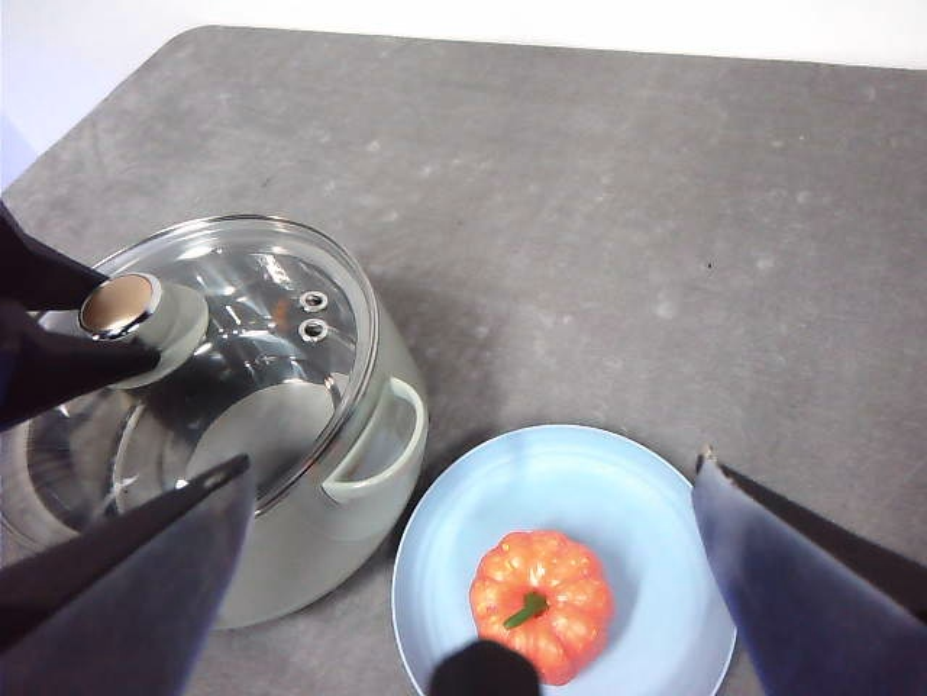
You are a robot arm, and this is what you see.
<question>Compared with the jaws, is the plate at (x=623, y=508) on the left or the right?</question>
<answer>right</answer>
<question>Determine, in the wrist camera frame, whether the TCP must shift up or down to point straight at the plate at (x=623, y=508).</question>
<answer>down</answer>
<question>If the hand keeps moving straight where it points, how far until the fingertips are level with the plate at (x=623, y=508) (centimeters)?</question>
<answer>23.9 cm</answer>
